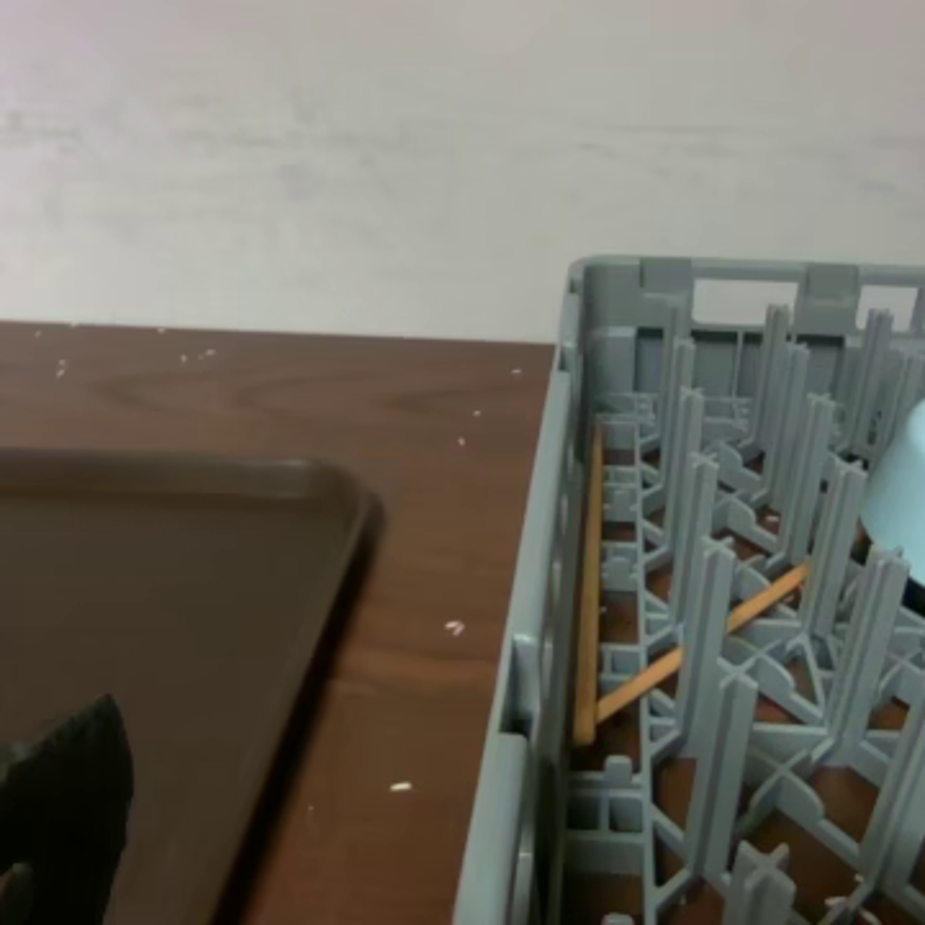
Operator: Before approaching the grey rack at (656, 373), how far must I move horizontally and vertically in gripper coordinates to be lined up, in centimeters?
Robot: right: 5.5 / down: 9.2
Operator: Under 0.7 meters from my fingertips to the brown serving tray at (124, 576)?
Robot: yes
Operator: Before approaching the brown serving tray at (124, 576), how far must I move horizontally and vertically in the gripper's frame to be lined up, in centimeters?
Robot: left: 20.0 / down: 13.4
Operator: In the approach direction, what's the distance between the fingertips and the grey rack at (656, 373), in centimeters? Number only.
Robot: 41.0
